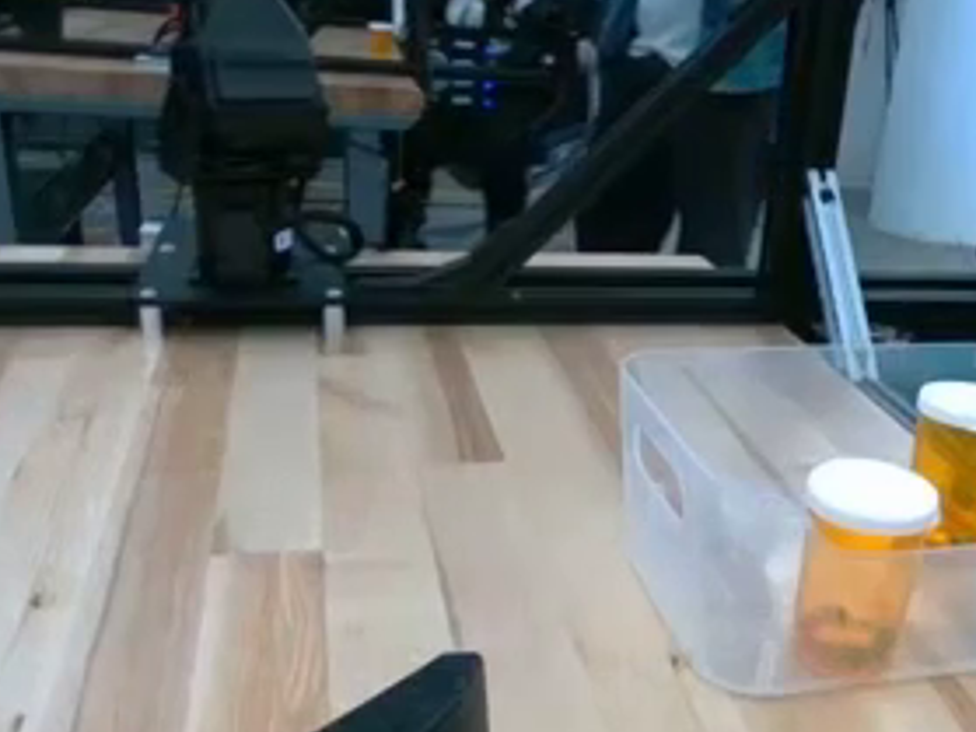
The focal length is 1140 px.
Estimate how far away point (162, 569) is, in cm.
44.4
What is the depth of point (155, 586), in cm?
43.1
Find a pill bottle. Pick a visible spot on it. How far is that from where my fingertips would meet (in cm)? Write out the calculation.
Where the fingertips would meet: pixel (757, 704), depth ≈ 11.0 cm
Pill bottle: pixel (872, 506), depth ≈ 38.5 cm
Ahead = object depth − fingertip depth = 38.5 − 11.0 = 27.5 cm
Right of the fingertips ≈ 6.5 cm
Down from the fingertips ≈ -1.9 cm
Straight-line distance = √(ahead² + right² + down²) = √(27.5² + 6.5² + (-1.9)²) = 28.3 cm
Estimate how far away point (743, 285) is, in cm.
82.5
